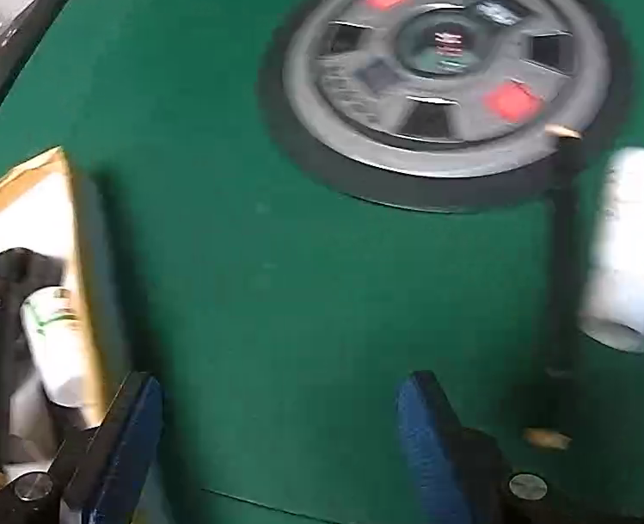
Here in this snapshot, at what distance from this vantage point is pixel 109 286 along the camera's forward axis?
9.93 inches

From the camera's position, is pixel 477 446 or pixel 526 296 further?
pixel 526 296

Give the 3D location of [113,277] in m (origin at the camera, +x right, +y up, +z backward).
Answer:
(-0.108, -0.008, -0.258)

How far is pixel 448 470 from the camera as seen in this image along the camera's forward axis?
83 millimetres

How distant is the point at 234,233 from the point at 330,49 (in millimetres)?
128

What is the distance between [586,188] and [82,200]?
0.254 meters

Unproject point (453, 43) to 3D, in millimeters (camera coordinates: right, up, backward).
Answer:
(75, 121, -269)

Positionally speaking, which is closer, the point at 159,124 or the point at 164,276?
the point at 164,276

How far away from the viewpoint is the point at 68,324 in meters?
0.219

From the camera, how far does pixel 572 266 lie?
0.658 ft

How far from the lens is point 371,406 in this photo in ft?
0.652

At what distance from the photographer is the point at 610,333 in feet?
0.600

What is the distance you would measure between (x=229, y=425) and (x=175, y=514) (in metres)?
0.045

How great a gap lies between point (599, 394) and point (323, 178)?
0.158m

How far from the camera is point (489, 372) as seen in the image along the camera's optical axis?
0.192 m

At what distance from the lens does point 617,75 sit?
0.235 meters

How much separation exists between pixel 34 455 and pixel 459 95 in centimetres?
27.1

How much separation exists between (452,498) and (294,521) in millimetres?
125

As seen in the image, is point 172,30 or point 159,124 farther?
point 172,30

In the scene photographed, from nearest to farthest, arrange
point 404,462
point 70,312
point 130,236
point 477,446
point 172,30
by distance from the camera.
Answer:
point 477,446
point 404,462
point 70,312
point 130,236
point 172,30

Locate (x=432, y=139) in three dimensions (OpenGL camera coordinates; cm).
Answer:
(5.4, 5.9, -24.5)

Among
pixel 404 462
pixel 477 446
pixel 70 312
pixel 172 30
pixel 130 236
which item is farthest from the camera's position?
pixel 172 30

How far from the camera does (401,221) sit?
0.231 m
